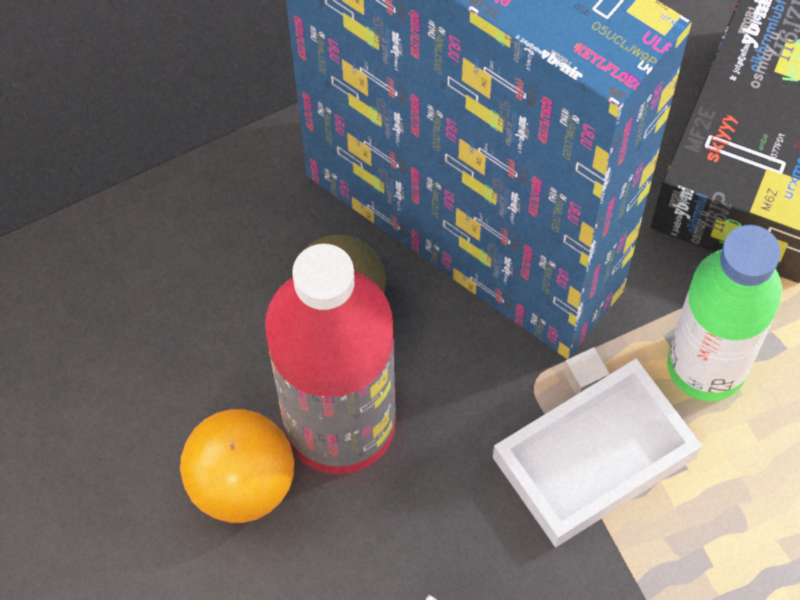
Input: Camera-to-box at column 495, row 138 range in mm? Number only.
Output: 928
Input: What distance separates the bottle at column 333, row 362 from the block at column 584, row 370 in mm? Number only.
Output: 207
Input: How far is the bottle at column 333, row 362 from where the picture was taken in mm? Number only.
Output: 924
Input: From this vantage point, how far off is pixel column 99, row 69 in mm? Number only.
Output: 1311
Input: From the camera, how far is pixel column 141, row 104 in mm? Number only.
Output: 1378
